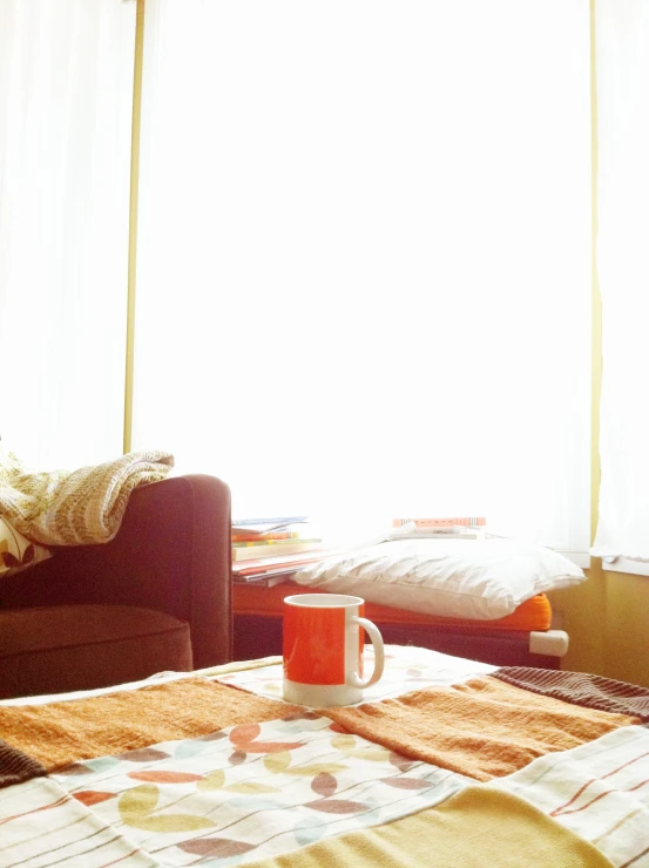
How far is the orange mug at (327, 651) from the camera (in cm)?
78.8
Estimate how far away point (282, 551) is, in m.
2.125
